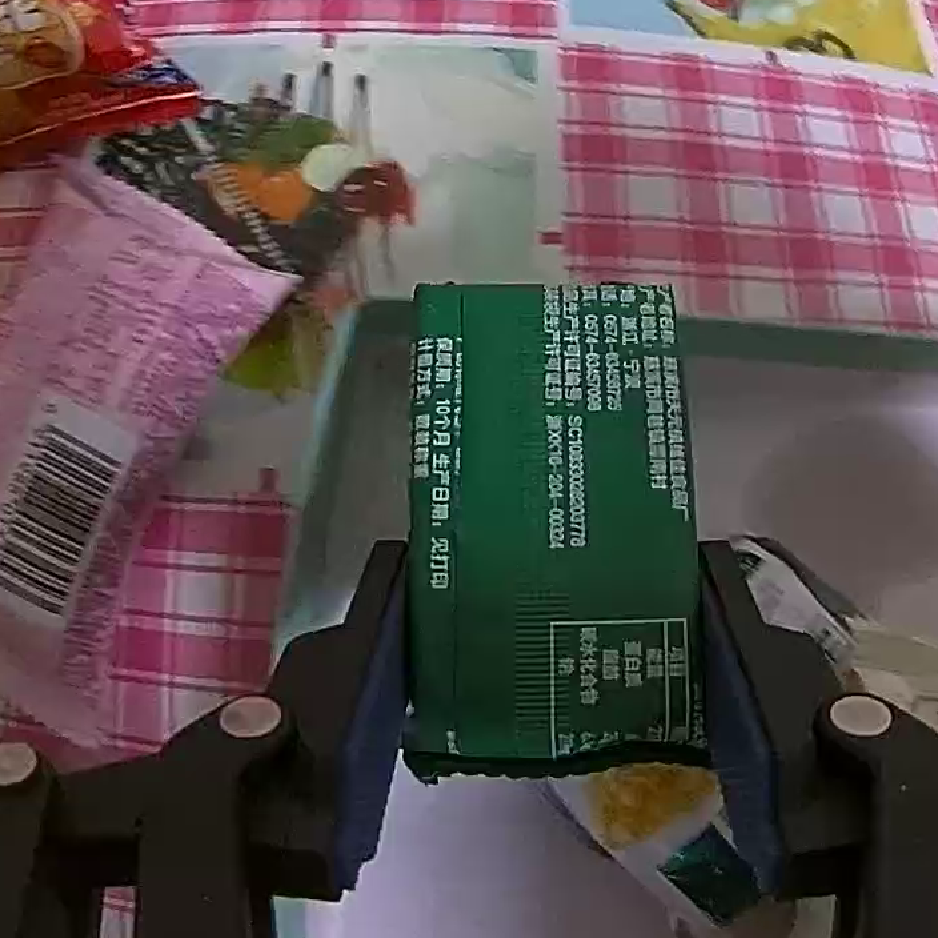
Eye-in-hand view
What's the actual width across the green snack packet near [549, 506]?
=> 1.5 inches.
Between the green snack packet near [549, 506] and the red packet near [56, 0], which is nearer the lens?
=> The green snack packet.
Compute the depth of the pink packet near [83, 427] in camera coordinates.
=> 5.2 inches.
